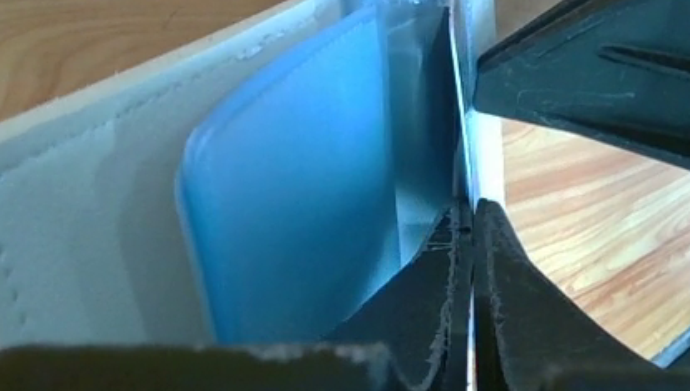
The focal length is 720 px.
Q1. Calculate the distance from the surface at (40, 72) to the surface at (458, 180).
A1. 0.083 m

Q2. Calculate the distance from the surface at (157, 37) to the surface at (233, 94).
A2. 0.019 m

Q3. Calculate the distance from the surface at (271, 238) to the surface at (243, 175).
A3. 0.014 m

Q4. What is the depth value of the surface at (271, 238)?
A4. 0.142 m

